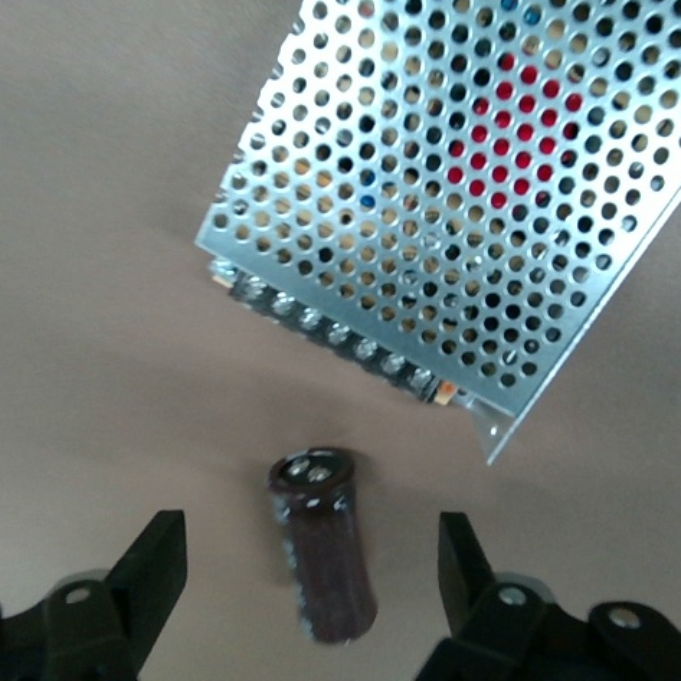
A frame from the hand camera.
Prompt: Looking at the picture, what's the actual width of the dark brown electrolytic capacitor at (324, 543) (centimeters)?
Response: 2.6 centimeters

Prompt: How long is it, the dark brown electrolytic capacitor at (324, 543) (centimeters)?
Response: 6.8 centimeters

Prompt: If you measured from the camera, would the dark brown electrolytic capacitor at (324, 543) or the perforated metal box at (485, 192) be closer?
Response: the perforated metal box

